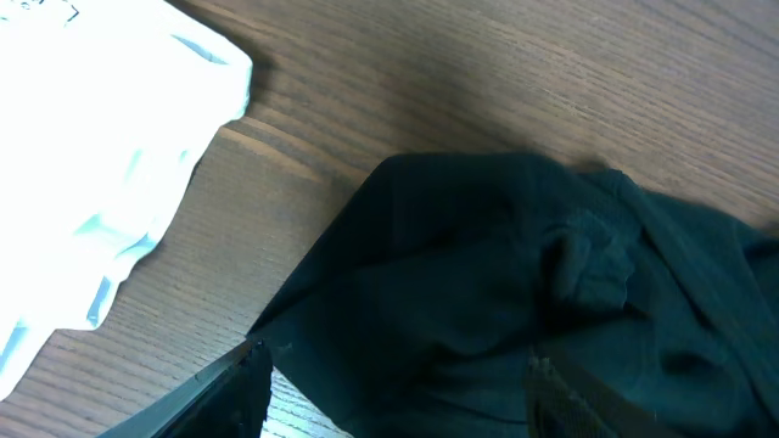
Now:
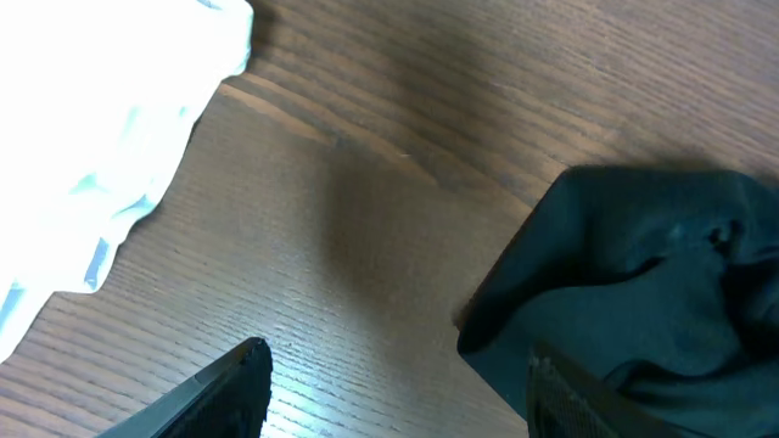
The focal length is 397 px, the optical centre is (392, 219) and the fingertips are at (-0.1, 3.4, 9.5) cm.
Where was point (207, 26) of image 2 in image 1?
[206, 78]
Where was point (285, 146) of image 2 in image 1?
[281, 185]
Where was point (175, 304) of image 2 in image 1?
[174, 340]
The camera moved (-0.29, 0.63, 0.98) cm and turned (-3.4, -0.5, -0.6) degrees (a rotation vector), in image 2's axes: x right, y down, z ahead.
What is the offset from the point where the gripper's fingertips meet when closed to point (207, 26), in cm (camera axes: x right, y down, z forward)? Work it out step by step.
In image 1: (206, 78)
Lens distortion: small
Corrected for the turn = (206, 78) rotated by (3.4, 0.5, 0.6) degrees = (208, 50)
Shift in y = 50 - 26 = 24 px
Pixels from centre = 50 - 219 = -169 px
Depth = (focal length × move down - pixels from centre × move ahead) / shift = (397 × 0.63 - (-169) × 0.98) / 24 = (250.11 - (-165.62)) / 24 = 415.73 / 24 = 17.3 cm
Right of the camera ≈ -8.2 cm
Down from the camera ≈ -8.5 cm
From the fingertips = (right, down, depth) - fingertips = (-8.2, -8.5, 17.3) - (-0.1, 3.4, 9.5) = (-8.1, -11.9, 7.8) cm
Between the fingers? no
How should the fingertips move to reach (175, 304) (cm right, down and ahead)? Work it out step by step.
In image 1: (174, 340)
Lens distortion: small
Corrected for the turn = (174, 340) rotated by (3.4, 0.5, 0.6) degrees = (181, 312)
Shift in y = 312 - 304 = 8 px, too small to triangulate
Depth by eye ≈ 19.4 cm
Right of the camera = (x - centre x) × depth / focal length = (175 - 392) × 19.4 / 397 = -10.6 cm
Down from the camera = (y - centre y) × depth / focal length = (304 - 219) × 19.4 / 397 = 4.2 cm
From the fingertips = (right, down, depth) - fingertips = (-10.6, 4.2, 19.4) - (-0.1, 3.4, 9.5) = (-10.5, 0.8, 9.9) cm
Between the fingers? no
